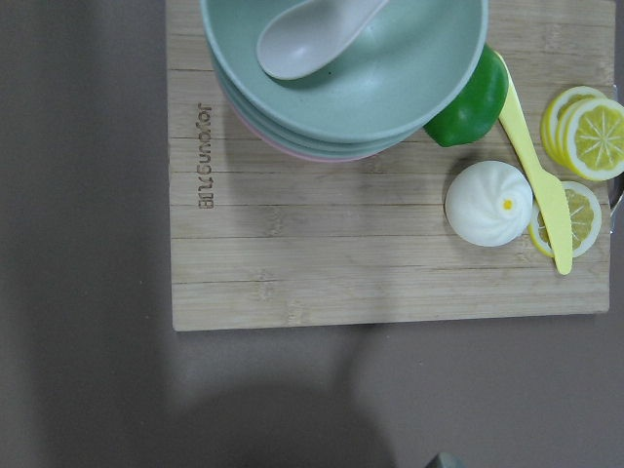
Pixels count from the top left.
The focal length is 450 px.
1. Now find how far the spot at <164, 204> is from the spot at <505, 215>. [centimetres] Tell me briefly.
Roughly 23.3 cm in a straight line.
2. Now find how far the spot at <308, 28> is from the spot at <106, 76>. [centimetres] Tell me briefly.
Roughly 15.2 cm in a straight line.
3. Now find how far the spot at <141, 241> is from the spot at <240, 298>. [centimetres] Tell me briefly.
Roughly 8.0 cm in a straight line.
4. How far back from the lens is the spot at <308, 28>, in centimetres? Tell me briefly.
The camera is 24.5 cm from the spot at <308, 28>.
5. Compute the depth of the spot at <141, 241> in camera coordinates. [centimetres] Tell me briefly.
31.7 cm or so.
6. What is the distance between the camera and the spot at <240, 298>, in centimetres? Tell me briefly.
I'd say 31.3 cm.
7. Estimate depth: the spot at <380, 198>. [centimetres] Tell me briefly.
32.2 cm from the camera.
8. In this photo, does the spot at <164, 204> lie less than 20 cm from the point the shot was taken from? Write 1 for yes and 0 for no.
0
